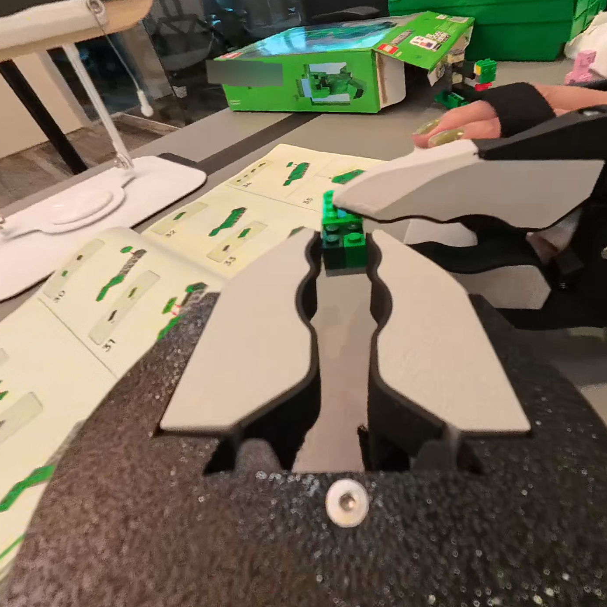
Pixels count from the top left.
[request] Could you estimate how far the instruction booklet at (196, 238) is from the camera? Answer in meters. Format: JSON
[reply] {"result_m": 0.312}
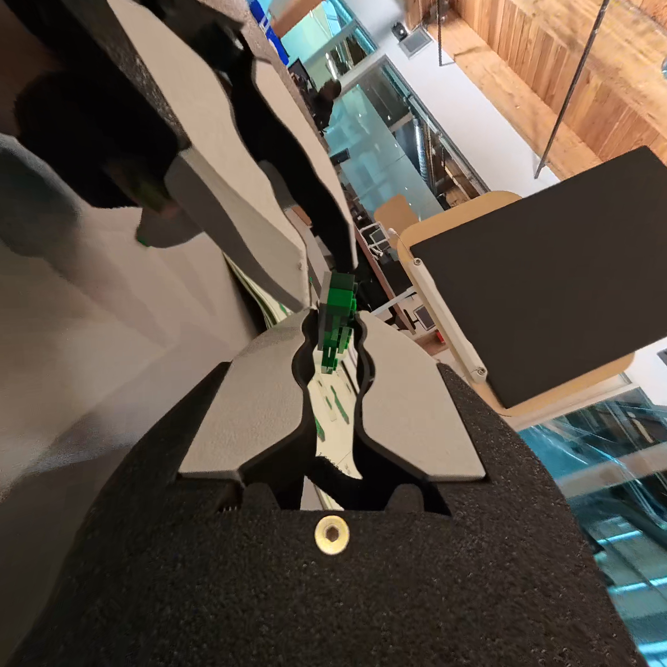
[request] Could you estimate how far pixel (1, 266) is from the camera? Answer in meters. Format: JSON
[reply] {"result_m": 0.109}
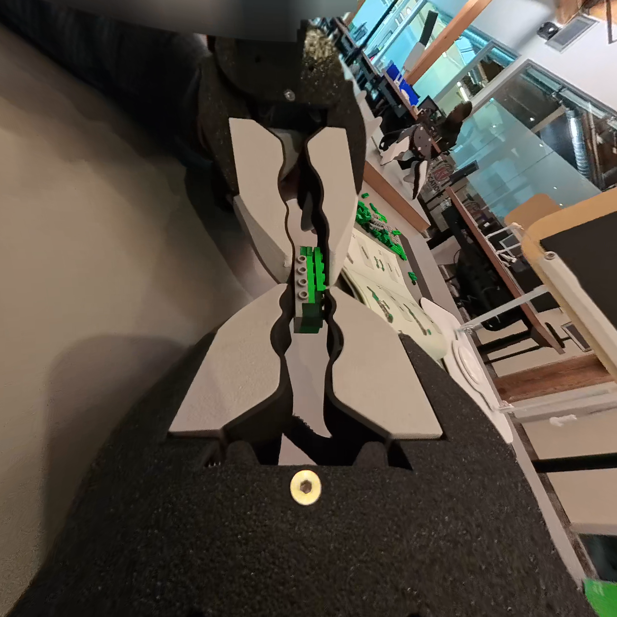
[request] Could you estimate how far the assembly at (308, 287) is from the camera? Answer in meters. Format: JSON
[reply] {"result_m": 0.131}
